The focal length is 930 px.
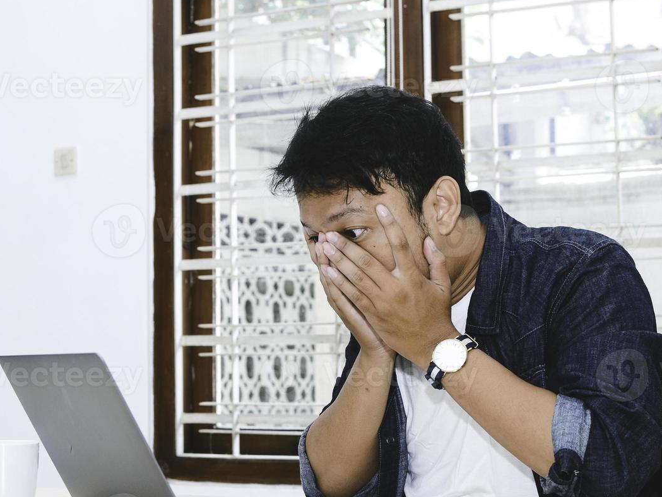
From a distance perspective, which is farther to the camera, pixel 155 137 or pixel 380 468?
pixel 155 137

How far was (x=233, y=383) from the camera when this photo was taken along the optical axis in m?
2.43

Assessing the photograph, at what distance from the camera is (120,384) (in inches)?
95.2

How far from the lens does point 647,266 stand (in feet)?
6.79

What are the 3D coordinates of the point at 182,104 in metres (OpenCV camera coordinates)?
(-0.40, -0.39, 2.52)

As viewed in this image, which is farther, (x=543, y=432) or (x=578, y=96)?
(x=578, y=96)

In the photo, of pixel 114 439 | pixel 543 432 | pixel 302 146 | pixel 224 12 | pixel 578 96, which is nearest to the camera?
pixel 114 439

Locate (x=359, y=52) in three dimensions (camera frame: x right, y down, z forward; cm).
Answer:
(7, -50, 236)

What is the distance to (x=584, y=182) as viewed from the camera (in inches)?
83.3

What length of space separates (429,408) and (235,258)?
1.13m

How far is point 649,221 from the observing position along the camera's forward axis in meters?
2.08

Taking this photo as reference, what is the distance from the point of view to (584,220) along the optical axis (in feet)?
6.91

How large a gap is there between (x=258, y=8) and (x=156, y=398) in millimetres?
1070

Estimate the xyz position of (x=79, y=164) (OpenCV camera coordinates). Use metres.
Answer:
(-0.68, -0.23, 2.51)

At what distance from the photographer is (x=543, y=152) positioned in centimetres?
218

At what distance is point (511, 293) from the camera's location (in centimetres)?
127

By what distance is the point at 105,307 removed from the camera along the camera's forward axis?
248 cm

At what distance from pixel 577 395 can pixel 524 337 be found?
6.8 inches

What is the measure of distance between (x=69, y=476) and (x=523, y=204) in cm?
140

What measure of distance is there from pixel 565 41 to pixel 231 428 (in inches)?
50.2

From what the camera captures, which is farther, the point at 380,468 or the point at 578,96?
the point at 578,96

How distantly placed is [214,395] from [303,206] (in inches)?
51.4

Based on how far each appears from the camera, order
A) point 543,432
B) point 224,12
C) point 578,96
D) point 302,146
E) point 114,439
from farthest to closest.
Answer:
1. point 224,12
2. point 578,96
3. point 302,146
4. point 543,432
5. point 114,439
